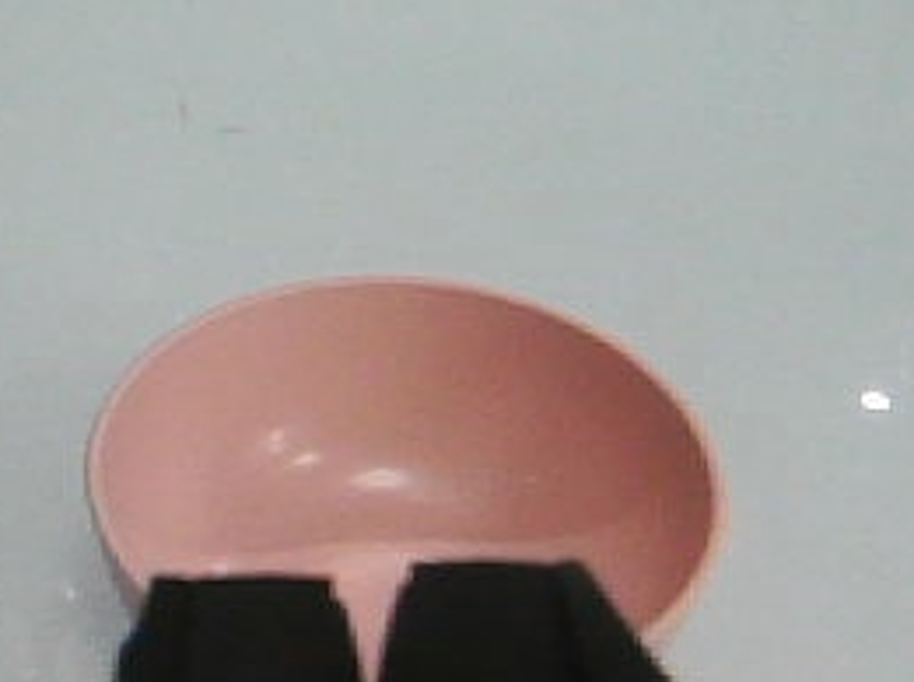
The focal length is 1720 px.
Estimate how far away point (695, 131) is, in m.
0.61
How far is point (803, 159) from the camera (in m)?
0.59
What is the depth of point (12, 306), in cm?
50.6
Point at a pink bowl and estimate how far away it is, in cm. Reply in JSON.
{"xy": [344, 428], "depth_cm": 41.2}
